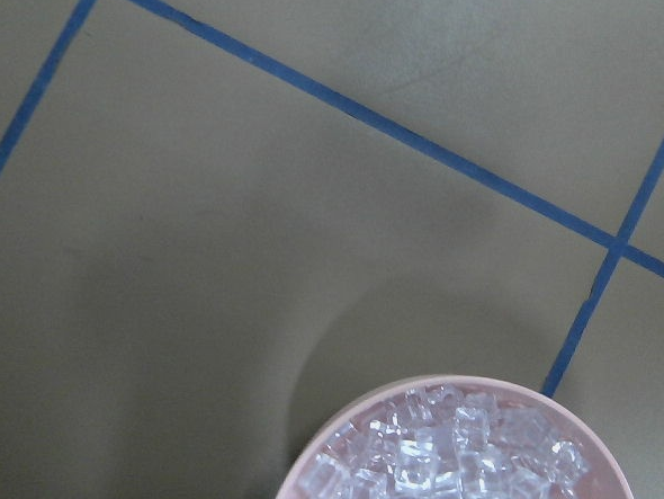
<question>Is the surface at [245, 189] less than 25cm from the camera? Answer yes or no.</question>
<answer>no</answer>
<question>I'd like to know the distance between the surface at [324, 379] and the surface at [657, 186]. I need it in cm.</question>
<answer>27.6</answer>
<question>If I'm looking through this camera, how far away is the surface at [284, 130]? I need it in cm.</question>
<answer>35.8</answer>
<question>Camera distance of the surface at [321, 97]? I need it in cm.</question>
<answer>36.0</answer>
